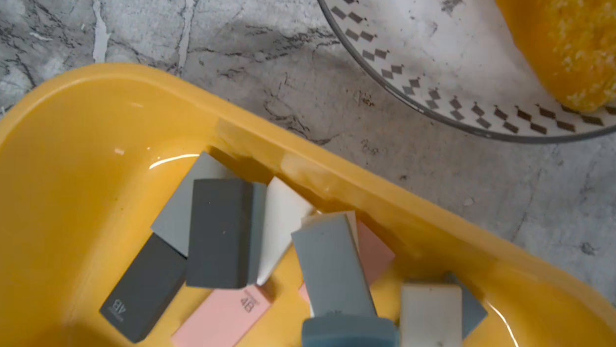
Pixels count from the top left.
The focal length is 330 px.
- If a laser pointer held at the grey eraser at x=172, y=223 put its dot on the blue eraser at x=346, y=343, in which direction across the image was it shining, left or right?
- Right
- From the camera's angle, does the blue eraser at x=346, y=343 head right if it's pushed at the black eraser at x=149, y=285?
- No
- Making a collage where they overlap and the real depth order is kept, which of the grey eraser at x=172, y=223 or the blue eraser at x=346, y=343 goes in front?
- The blue eraser
- Compared with the blue eraser at x=346, y=343, does the grey eraser at x=172, y=223 need the focus ring turned more toward infinity?
- Yes
- Suppose this photo were printed on window glass so it reads correctly from indoors. Seen from indoors, is the black eraser at x=149, y=285 to the right or left of the white eraser at x=432, y=304?
- Left
- To bring the white eraser at x=432, y=304 horizontally closer to the grey eraser at x=172, y=223, is moving it leftward in the image the wrong way?
- No
